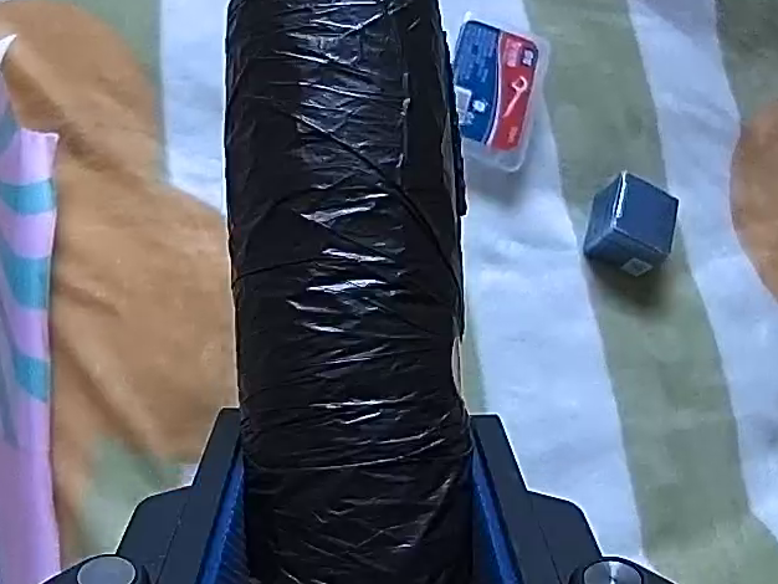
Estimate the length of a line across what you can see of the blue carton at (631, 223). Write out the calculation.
Physical size: about 4.7 cm
Endpoints: (615, 266), (648, 182)
Size in pixels = sqrt((648 - 615)^2 + (266 - 182)^2) = 90 px
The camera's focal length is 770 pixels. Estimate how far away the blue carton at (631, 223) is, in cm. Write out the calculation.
Distance = focal length * physical size / size in pixels = 770 * 4.7 / 90 = 40.2 cm
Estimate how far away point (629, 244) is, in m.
0.376
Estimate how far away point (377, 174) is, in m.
0.100
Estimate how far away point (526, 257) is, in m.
0.385
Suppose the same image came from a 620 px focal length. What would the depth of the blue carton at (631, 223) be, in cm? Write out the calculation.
Distance = focal length * physical size / size in pixels = 620 * 4.7 / 90 = 32.4 cm
